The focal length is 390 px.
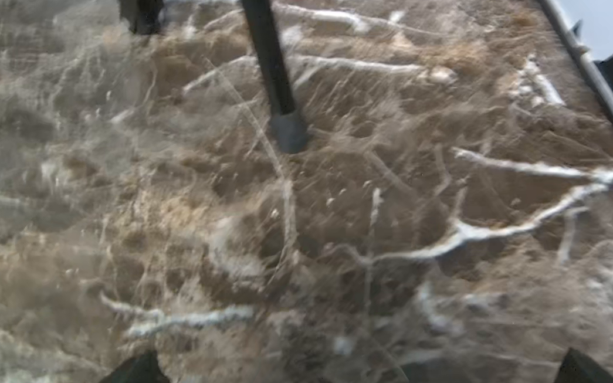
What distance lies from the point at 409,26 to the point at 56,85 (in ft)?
0.715

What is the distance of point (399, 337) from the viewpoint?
177 mm

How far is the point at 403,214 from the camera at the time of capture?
0.665 ft

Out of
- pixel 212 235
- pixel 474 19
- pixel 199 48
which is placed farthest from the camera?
pixel 474 19

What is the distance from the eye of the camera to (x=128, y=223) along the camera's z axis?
192mm

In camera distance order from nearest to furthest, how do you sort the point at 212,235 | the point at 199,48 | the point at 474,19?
the point at 212,235 → the point at 199,48 → the point at 474,19

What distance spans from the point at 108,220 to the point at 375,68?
0.546 ft

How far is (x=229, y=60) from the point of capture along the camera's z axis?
23.9 centimetres

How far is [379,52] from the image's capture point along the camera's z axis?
0.252 meters

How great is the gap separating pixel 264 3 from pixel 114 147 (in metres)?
0.107

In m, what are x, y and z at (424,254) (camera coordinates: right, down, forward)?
(0.059, 0.029, 0.194)

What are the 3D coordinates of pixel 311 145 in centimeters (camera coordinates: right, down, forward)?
(0.4, -2.4, 21.7)

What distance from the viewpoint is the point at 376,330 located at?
178 millimetres

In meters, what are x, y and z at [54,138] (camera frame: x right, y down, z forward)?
(-0.123, -0.026, 0.209)

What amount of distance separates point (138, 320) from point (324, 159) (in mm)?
108

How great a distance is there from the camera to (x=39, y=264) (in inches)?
7.20

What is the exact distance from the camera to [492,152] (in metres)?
0.223

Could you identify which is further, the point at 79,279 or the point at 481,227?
the point at 481,227

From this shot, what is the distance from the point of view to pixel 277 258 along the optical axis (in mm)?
189

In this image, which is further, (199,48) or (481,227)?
(199,48)

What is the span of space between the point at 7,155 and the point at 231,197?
10.6cm

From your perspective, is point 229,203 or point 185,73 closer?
point 229,203

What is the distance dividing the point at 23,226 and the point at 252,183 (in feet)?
0.323
